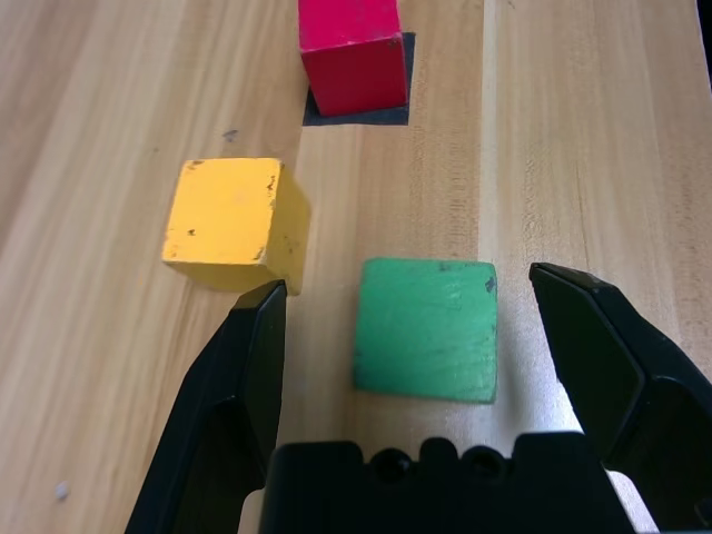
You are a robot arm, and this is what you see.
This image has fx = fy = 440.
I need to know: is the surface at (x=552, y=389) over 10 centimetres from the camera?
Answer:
Yes.
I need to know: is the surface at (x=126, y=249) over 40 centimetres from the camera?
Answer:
No.
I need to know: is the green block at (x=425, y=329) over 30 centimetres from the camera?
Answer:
No.
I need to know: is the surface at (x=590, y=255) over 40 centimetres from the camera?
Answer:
No.
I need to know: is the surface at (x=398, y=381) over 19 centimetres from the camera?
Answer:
No.
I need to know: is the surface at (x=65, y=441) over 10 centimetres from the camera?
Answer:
Yes.
